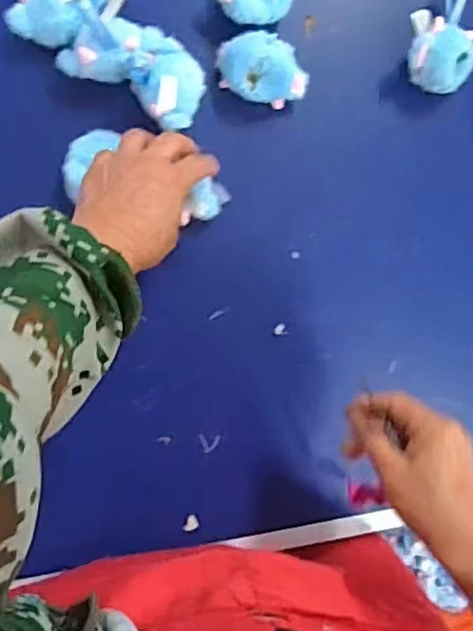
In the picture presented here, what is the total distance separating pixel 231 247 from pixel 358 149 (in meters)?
0.141

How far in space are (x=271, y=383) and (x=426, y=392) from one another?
5.80 inches

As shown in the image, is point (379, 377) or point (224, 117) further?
point (379, 377)

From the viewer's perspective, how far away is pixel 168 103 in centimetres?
48.8

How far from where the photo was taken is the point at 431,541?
0.406 meters

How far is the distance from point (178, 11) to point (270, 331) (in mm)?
286

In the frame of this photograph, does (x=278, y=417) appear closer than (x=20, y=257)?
No

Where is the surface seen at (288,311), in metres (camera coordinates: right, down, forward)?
(0.046, -0.004, 0.582)

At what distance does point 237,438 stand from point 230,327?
101mm

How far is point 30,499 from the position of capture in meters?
0.269

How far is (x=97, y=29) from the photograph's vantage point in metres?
0.473

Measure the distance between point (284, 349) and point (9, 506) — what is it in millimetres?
355

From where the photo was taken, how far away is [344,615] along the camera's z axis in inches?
15.44

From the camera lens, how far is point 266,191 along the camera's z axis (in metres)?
0.564

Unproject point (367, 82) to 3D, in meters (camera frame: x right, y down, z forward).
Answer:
(0.114, -0.203, 0.560)

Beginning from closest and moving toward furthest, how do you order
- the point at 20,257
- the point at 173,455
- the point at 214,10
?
the point at 20,257, the point at 214,10, the point at 173,455

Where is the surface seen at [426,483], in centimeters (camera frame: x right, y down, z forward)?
(11.9, 10.5, 41.7)

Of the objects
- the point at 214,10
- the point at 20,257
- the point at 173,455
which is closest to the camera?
the point at 20,257

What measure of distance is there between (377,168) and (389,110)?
0.169 ft

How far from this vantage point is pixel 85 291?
35.5 centimetres

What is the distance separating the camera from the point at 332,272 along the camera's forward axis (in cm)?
58.4

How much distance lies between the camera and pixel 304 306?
1.913ft
